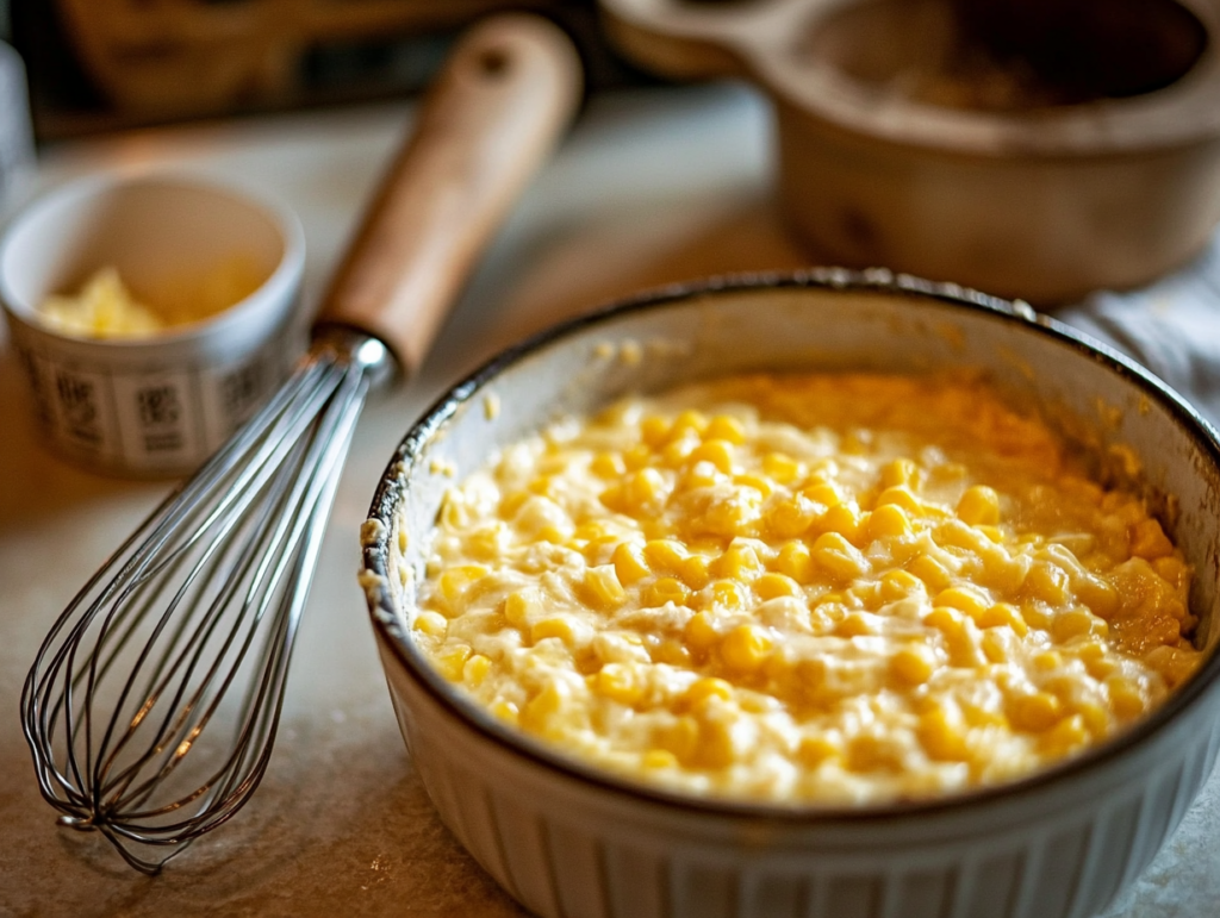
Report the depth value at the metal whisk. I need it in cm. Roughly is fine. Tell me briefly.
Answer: Its depth is about 46cm.
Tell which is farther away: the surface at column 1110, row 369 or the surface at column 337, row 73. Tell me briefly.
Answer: Farther: the surface at column 337, row 73
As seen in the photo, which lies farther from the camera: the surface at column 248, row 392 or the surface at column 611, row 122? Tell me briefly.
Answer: The surface at column 611, row 122, I'd say.
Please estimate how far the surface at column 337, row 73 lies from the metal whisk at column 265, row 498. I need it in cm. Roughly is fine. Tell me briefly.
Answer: About 26cm, straight-line.
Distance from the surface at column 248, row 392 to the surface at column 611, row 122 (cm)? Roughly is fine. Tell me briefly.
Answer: They're about 21cm apart.
